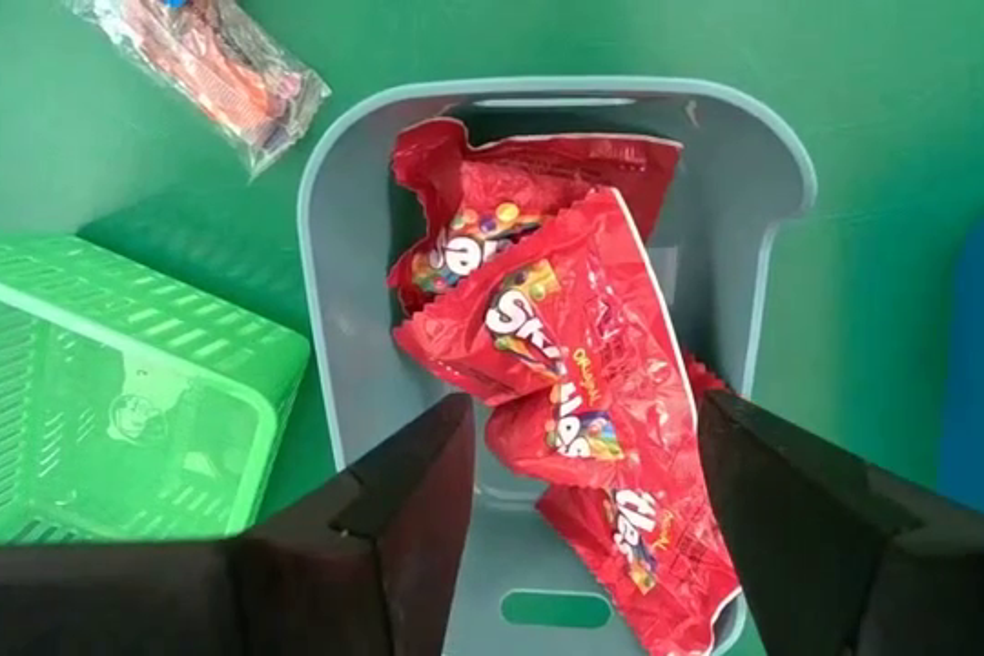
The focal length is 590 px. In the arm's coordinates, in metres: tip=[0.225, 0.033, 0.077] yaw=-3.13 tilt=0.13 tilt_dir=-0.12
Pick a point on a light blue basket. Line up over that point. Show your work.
Light blue basket: at (744, 181)
Going straight down, the gripper lands at: (590, 335)
Gap right in the picture ≈ 0.033 m
Gap up in the picture ≈ 0.041 m
Picture right, in the arm's axes = (cos(yaw), sin(yaw)) = (cos(-3.13), sin(-3.13)) = (-1.000, -0.012)
Picture up, in the arm's axes = (-sin(yaw), cos(yaw)) = (0.012, -1.000)
Move = gap right × picture right + gap up × picture up = 0.033 × (-1.000, -0.012) + 0.041 × (0.012, -1.000) = (-0.033, -0.041) m
Target = tip + move = (0.225, 0.033) + (-0.033, -0.041) = (0.192, -0.008) m
Distance to move = √((-0.033)² + (-0.041)²) = 0.053 m
Lined up before the move (within 0.02 m)? 0.053 ≥ 0.02, so no
